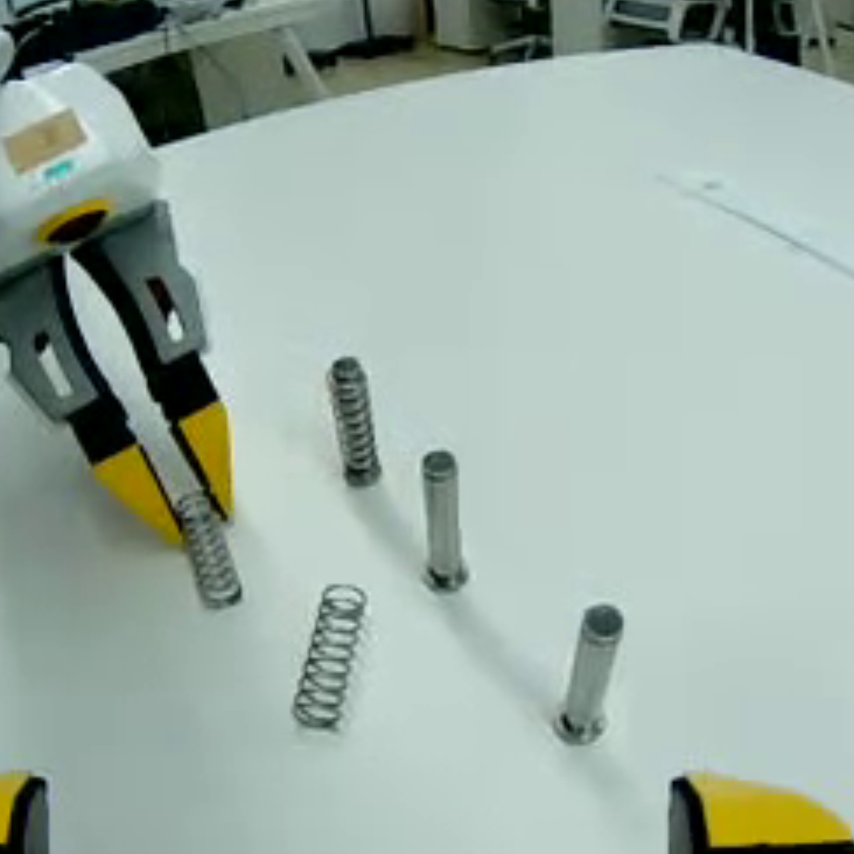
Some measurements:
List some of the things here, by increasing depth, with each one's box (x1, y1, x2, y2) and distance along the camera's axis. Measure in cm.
- metal bolt: [556, 602, 623, 746]; 21.1 cm
- metal bolt: [420, 452, 469, 592]; 27.0 cm

